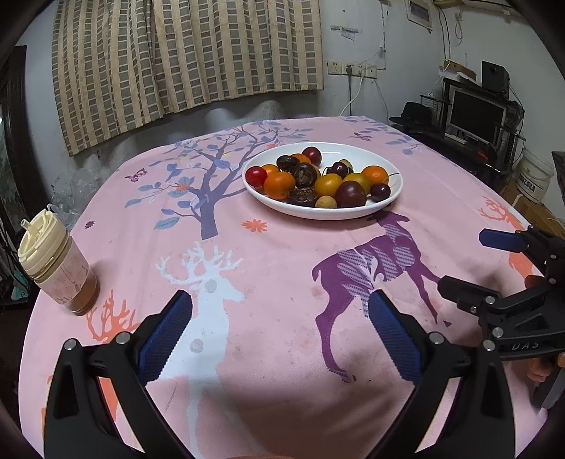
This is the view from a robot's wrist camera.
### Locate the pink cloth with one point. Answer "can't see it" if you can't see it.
<283, 268>

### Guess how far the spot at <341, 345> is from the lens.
approx. 15.8cm

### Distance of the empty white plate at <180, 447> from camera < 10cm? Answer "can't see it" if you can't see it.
can't see it

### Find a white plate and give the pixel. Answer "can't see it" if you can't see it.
<360, 155>

